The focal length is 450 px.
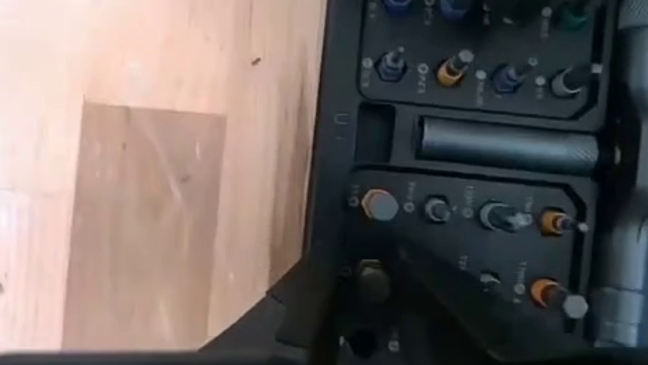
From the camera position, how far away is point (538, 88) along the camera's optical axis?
0.118m

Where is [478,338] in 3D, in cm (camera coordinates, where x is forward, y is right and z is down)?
(6.1, 2.1, 2.2)

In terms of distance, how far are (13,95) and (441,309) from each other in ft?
0.456

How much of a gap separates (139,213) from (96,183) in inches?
0.63

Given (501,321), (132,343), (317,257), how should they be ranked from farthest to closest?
1. (132,343)
2. (317,257)
3. (501,321)

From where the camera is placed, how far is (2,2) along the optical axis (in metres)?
0.136

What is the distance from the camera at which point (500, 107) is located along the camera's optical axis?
11.7cm

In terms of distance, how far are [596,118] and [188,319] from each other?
0.127 m

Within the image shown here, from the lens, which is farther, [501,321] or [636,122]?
[636,122]

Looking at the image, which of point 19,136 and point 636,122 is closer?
point 636,122

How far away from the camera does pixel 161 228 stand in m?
0.133

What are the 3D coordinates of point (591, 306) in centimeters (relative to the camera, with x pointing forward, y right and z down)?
(11.4, 6.9, 3.2)

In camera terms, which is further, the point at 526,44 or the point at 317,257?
the point at 526,44

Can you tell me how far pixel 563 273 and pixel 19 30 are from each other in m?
0.173

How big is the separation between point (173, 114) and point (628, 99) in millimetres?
125

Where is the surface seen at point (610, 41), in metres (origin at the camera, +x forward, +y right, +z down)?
(0.117, 0.076, -0.037)

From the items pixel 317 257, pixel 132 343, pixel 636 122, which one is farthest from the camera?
pixel 132 343

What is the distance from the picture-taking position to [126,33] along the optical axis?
136 mm

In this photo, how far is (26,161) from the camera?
0.135m

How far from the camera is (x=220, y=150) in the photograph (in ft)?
0.440

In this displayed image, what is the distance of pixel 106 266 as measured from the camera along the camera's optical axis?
0.133 metres

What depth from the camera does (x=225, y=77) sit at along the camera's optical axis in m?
0.135
